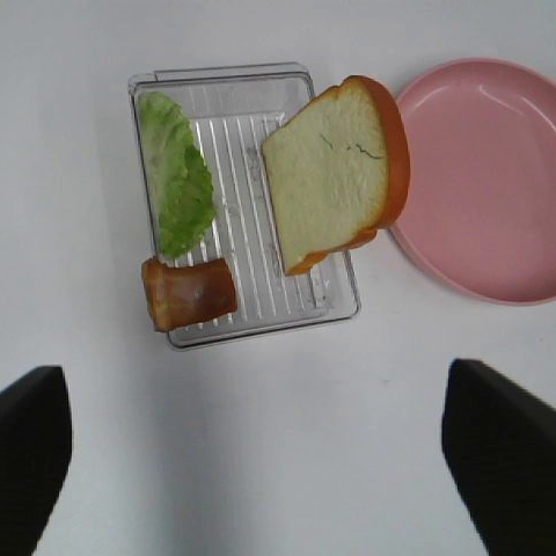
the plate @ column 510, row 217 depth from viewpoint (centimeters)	48.0
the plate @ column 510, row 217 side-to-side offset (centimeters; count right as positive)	+21.8
